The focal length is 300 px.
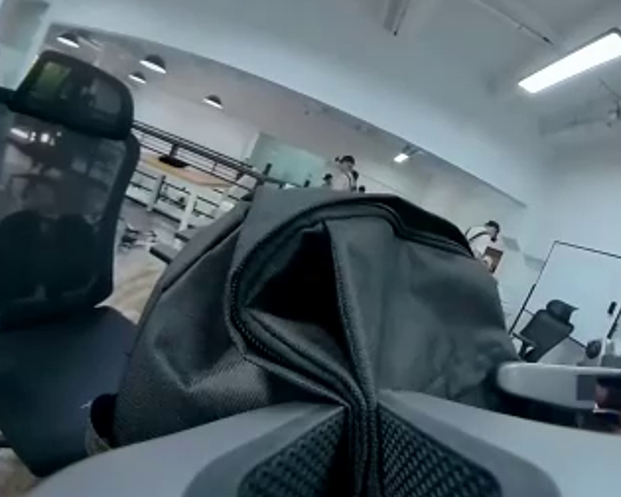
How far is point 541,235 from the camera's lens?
309.0 centimetres

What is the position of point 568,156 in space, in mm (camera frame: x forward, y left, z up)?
(2950, -3351, 1233)

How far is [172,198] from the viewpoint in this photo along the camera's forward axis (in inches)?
153.94

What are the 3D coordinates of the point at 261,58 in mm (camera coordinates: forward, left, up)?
(3363, 667, 2361)

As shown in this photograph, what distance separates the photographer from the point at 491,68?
113.41 inches

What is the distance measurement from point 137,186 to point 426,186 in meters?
4.99

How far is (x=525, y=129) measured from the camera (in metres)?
3.23

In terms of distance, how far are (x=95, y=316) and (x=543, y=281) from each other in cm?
375.8

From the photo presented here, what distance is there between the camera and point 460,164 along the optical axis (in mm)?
3385

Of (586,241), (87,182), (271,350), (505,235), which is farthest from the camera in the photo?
(505,235)

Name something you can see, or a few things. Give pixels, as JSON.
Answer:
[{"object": "chair", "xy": [38, 277]}]

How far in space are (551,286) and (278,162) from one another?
4910mm

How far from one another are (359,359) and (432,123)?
3905 mm

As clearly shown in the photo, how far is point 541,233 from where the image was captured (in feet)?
10.18

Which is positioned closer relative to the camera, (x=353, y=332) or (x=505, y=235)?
(x=353, y=332)

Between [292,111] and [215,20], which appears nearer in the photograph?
[215,20]

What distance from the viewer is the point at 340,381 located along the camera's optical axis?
100mm

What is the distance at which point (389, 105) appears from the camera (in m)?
3.35
